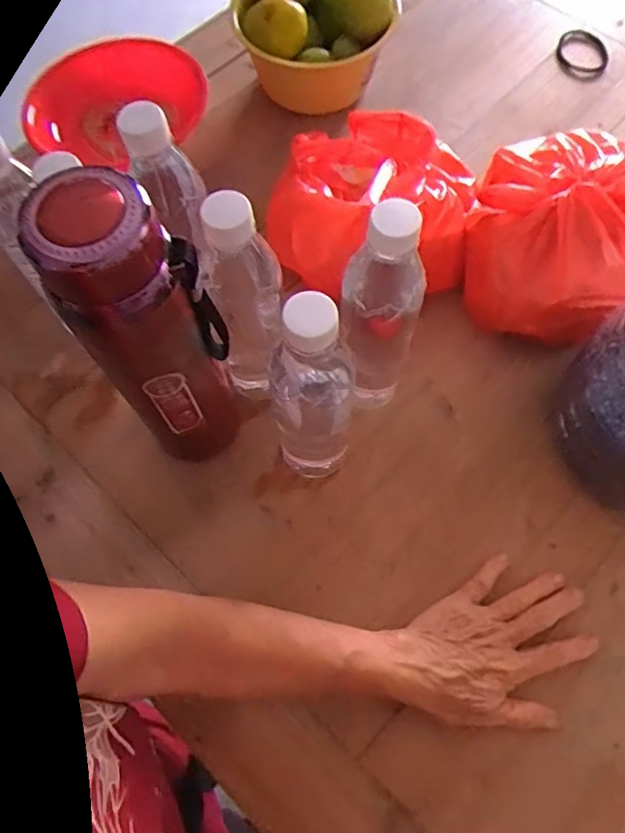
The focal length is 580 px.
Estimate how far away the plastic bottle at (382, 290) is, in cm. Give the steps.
Endpoints: (383, 200), (382, 404)
Actual size: about 16.3 cm
Size in pixels = sqrt((383 - 382)^2 + (404 - 200)^2) = 204 px
Distance = focal length * actual size / size in pixels = 580 * 16.3 / 204 = 46.3 cm
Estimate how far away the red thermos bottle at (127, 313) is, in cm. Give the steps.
Endpoints: (35, 184), (235, 438)
Actual size: about 23.3 cm
Size in pixels = sqrt((235 - 35)^2 + (438 - 184)^2) = 323 px
Distance = focal length * actual size / size in pixels = 580 * 23.3 / 323 = 41.8 cm
